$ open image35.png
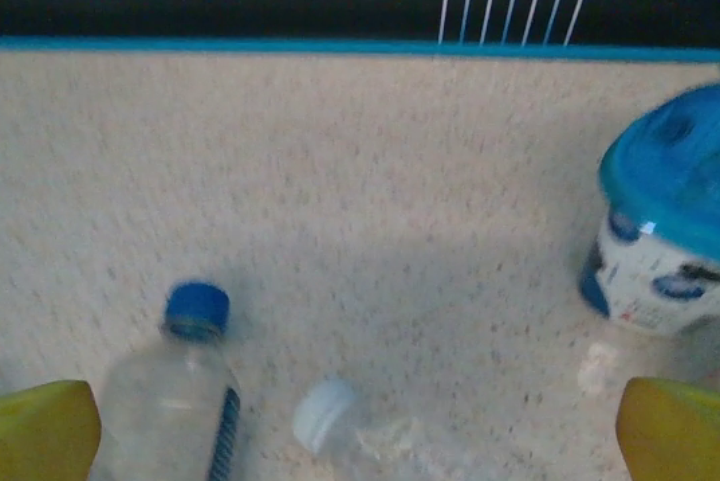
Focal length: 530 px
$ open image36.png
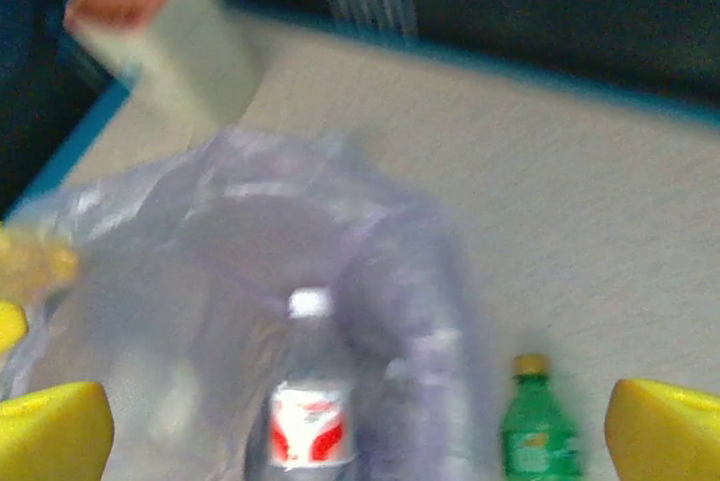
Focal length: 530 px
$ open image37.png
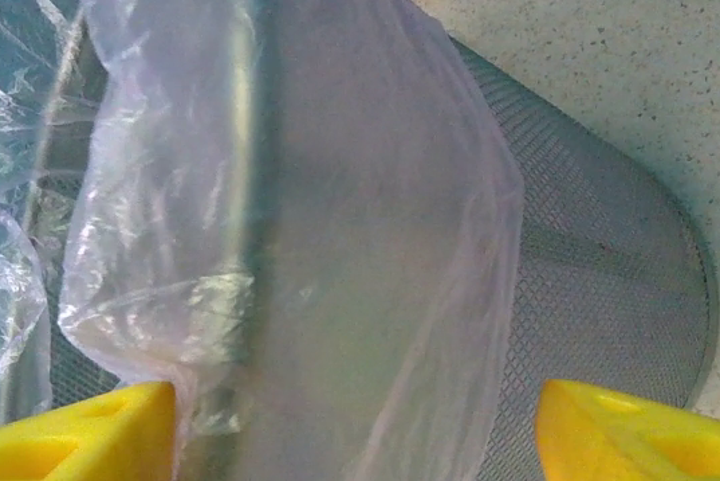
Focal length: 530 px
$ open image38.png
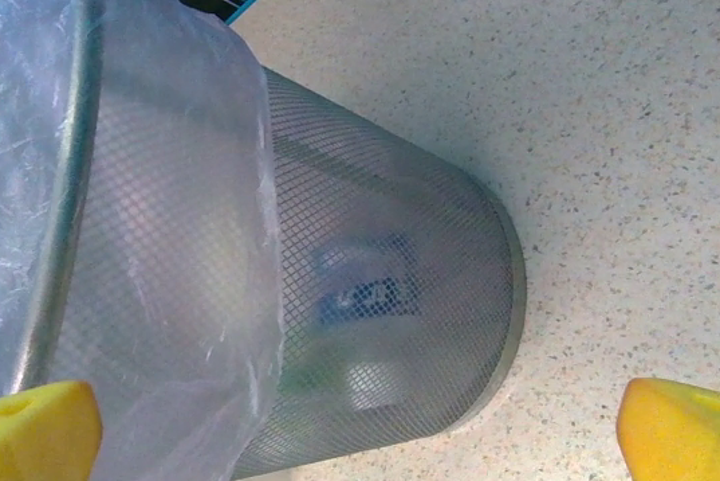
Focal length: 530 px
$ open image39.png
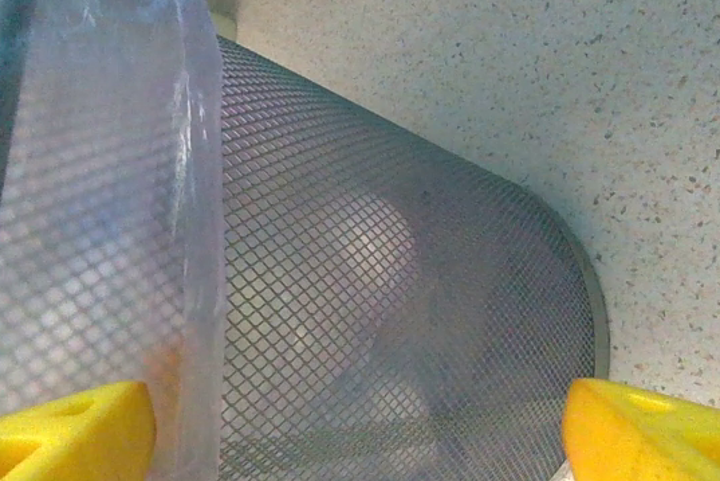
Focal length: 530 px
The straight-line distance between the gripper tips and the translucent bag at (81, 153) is 3 inches.
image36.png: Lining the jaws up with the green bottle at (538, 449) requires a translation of 6 inches right and 11 inches down.
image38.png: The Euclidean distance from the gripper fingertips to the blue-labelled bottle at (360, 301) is 6 inches.
